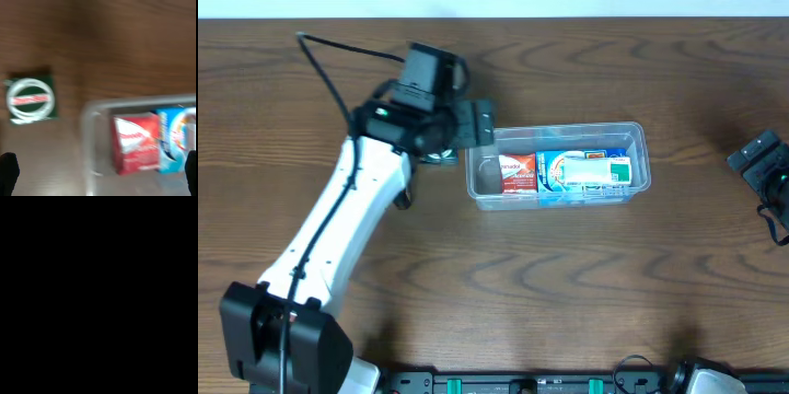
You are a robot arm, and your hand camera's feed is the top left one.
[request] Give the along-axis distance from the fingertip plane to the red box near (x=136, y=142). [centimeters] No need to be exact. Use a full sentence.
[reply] The along-axis distance from the fingertips to the red box near (x=136, y=142) works out to 12 cm.
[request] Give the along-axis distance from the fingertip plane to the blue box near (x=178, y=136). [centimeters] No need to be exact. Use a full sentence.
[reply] The along-axis distance from the fingertips to the blue box near (x=178, y=136) works out to 15 cm.
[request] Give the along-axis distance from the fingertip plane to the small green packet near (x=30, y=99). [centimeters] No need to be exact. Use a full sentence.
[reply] The along-axis distance from the fingertips to the small green packet near (x=30, y=99) works out to 14 cm.
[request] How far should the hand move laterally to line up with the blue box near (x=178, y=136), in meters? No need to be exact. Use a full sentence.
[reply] Measured left/right from the fingertips, the blue box near (x=178, y=136) sits 0.13 m to the right.
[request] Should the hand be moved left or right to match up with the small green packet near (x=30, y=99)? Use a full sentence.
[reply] Relative to the end effector, the small green packet near (x=30, y=99) falls on the left.
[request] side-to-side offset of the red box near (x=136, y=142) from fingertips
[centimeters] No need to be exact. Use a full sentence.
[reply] Taken left-right from the claw, the red box near (x=136, y=142) is located 5 cm to the right.
